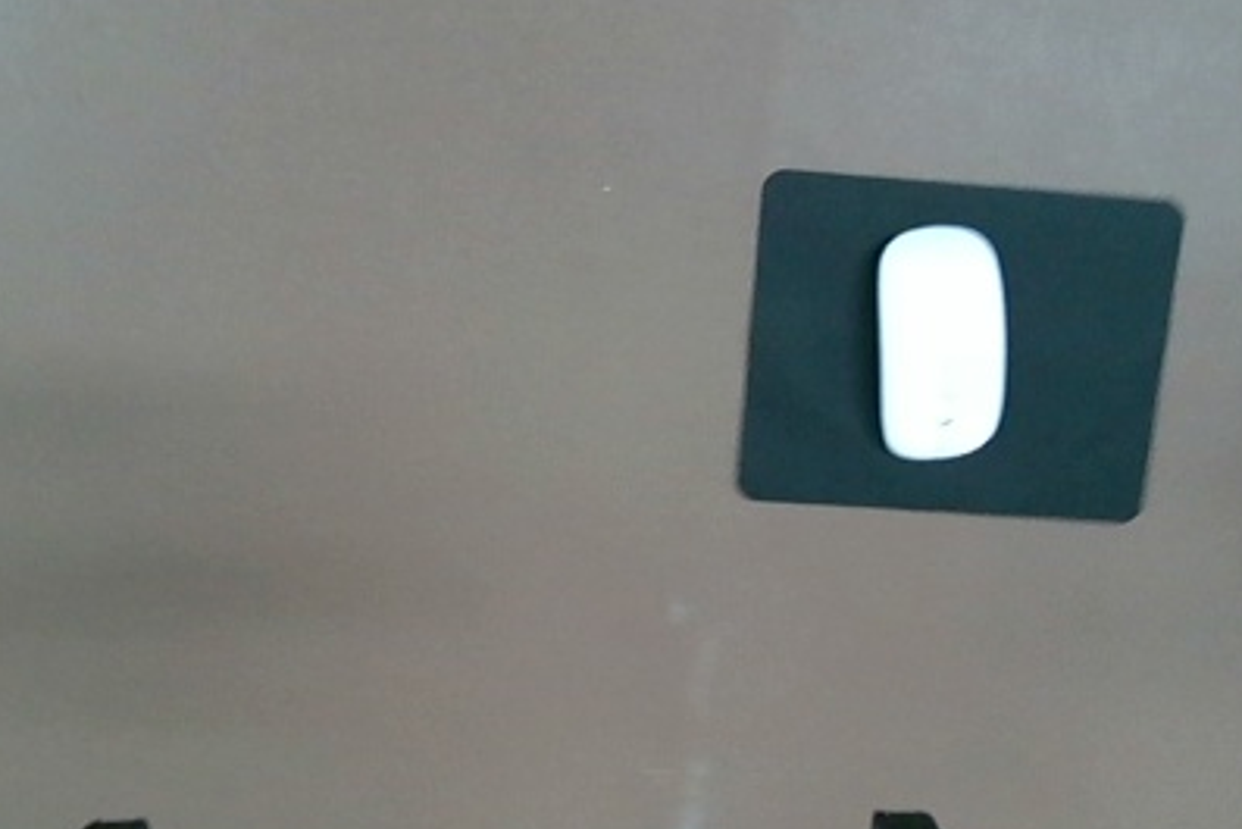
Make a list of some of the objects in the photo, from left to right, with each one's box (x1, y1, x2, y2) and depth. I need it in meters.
1. black mouse pad: [738, 172, 1183, 522], 0.586 m
2. white computer mouse: [876, 225, 1007, 460], 0.575 m

